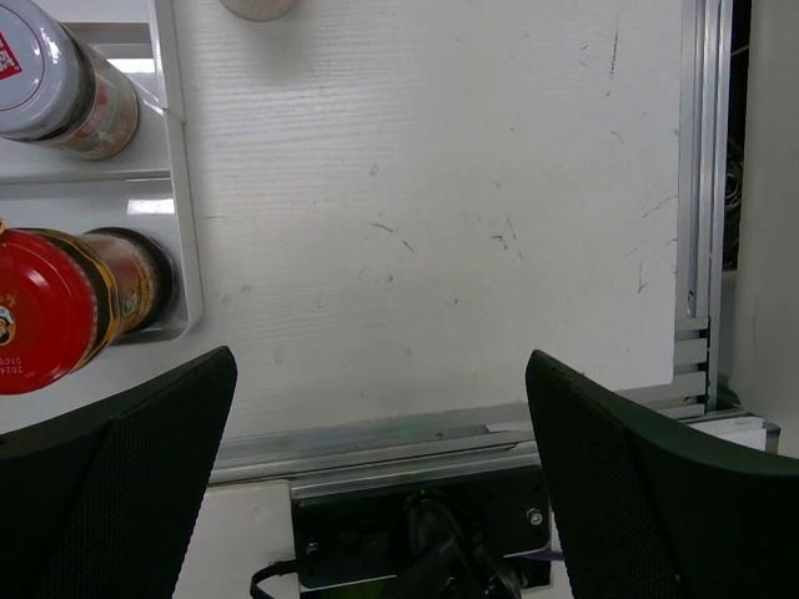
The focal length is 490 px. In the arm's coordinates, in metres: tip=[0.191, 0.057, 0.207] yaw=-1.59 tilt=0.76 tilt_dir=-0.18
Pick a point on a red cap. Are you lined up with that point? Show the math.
Red cap: at (48, 302)
Spot straight below the gripper: (350, 290)
Offset right in the picture ~ -0.122 m
Offset up in the picture ~ 0.013 m (measured parallel to the ground, though from here the point appears below the landing spot)
Picture right, in the arm's axes = (cos(yaw), sin(yaw)) = (cos(-1.59), sin(-1.59)) = (-0.019, -1.000)
Picture up, in the arm's axes = (-sin(yaw), cos(yaw)) = (1.000, -0.019)
Move = offset right * picture right + offset up * picture up = -0.122 * (-0.019, -1.000) + 0.013 * (1.000, -0.019) = (0.015, 0.122) m
New position = tip + move = (0.191, 0.057) + (0.015, 0.122) = (0.206, 0.179) m
Distance to move = sqrt(0.015**2 + 0.122**2) = 0.123 m
Lined up (within 0.02 m)? 0.123 >= 0.02, so no
